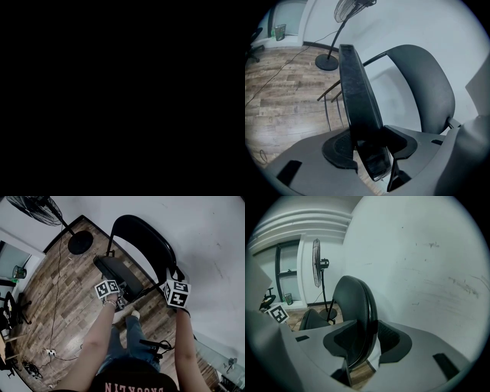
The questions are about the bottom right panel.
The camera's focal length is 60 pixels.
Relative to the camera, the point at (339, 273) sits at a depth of 128 cm.
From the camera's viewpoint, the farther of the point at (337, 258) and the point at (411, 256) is the point at (337, 258).
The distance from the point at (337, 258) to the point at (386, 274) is 141 cm.
